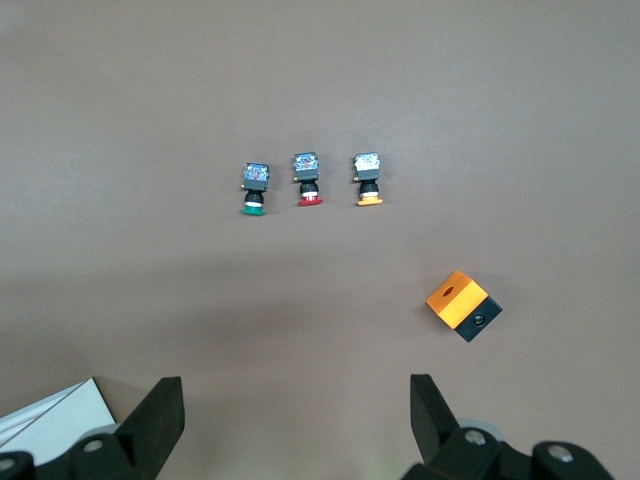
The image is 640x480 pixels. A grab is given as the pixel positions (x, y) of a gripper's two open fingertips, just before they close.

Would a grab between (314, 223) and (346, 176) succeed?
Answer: No

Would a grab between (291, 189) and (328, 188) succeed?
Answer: Yes

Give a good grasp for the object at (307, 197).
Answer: [[291, 181], [324, 177]]

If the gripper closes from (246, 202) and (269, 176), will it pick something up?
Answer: No

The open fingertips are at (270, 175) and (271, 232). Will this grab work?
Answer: No

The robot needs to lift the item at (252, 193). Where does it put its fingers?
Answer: [[241, 188], [274, 190]]

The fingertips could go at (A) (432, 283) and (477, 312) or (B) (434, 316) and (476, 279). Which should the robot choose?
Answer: B

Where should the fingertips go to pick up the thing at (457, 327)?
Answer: [[443, 325], [492, 294]]

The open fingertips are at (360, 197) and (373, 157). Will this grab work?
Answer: No

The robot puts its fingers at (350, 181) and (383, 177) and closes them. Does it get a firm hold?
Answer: Yes

